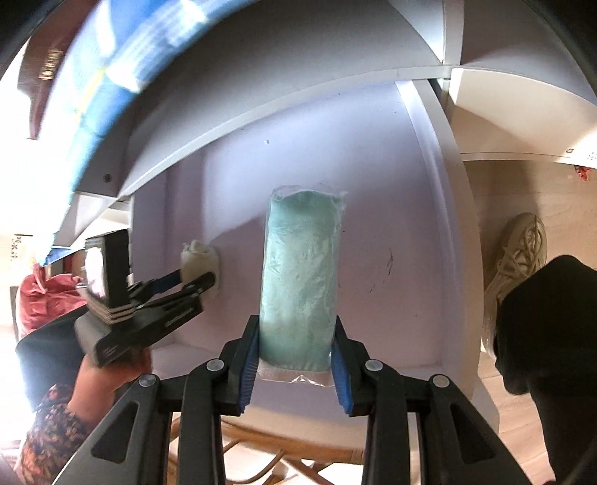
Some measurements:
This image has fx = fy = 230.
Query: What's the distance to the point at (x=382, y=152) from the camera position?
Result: 8.5 inches
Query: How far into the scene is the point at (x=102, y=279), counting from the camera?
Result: 4.4 inches
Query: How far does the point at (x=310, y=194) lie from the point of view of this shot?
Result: 4.0 inches
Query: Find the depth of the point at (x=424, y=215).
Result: 7.7 inches
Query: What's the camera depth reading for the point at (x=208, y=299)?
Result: 11.9 inches
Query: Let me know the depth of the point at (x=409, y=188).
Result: 7.9 inches
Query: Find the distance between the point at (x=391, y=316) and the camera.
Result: 8.0 inches
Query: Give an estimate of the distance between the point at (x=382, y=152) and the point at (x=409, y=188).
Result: 2.0 inches
